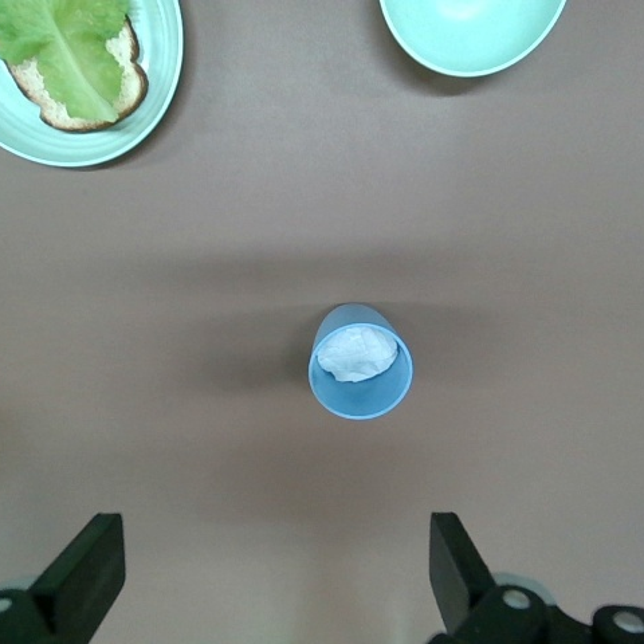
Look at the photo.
Q: Would you say the greyer blue cup near x=368, y=399 is left or right of the gripper?
A: right
Q: What is the remaining forward travel for the fingers to reach the greyer blue cup near x=368, y=399? I need it in millimeters.
A: 265
